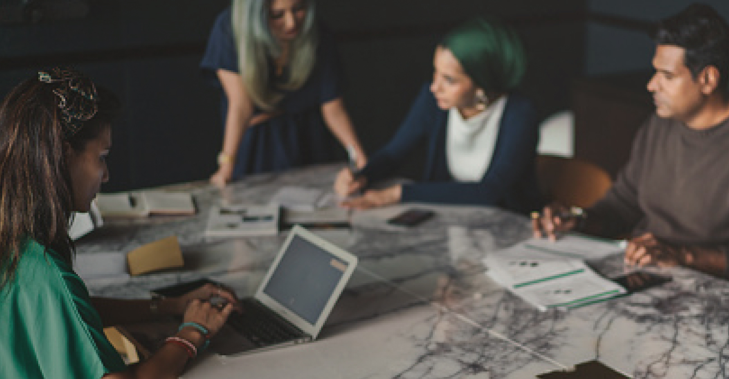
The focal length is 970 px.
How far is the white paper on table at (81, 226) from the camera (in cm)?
280.9
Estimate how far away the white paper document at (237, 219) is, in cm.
294.7
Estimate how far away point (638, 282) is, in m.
2.477
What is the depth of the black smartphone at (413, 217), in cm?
302.1
